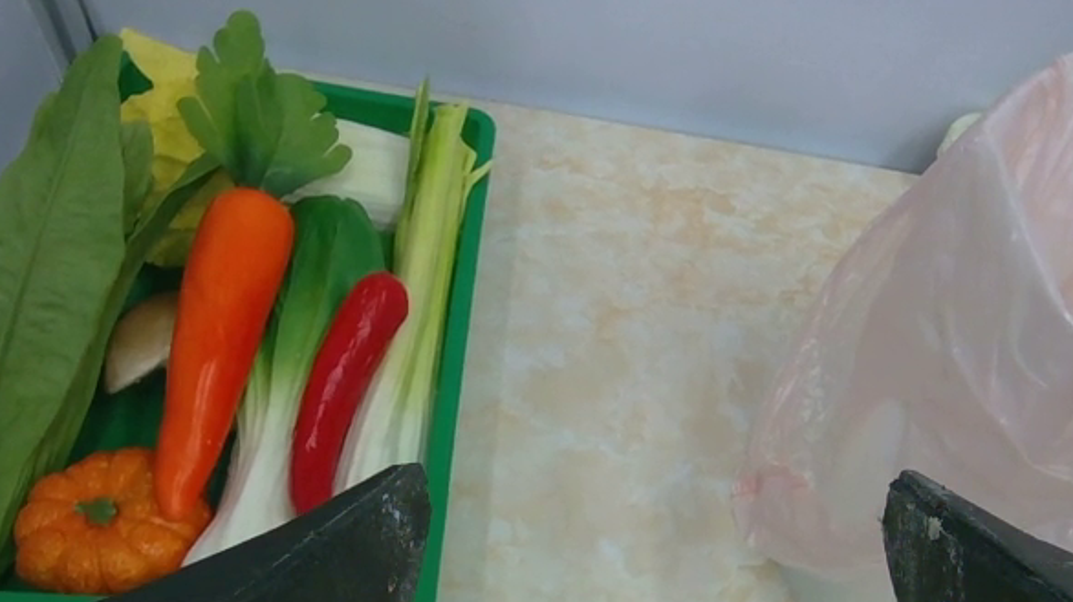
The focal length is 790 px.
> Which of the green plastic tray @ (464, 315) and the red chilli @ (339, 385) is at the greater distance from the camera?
The green plastic tray, I'd say.
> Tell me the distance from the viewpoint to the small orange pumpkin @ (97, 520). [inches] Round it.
Roughly 14 in from the viewpoint.
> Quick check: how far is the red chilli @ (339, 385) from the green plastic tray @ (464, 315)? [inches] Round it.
I'd say 4 in.
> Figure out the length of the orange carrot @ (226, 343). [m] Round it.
Roughly 0.17 m.
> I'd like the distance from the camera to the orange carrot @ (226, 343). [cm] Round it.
It's roughly 38 cm from the lens.
